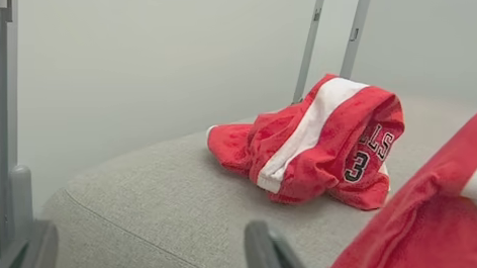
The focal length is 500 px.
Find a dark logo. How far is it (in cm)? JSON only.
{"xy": [357, 166], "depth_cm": 47.4}
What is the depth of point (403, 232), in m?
0.222
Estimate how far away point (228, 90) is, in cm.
122.0
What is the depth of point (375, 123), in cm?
46.9
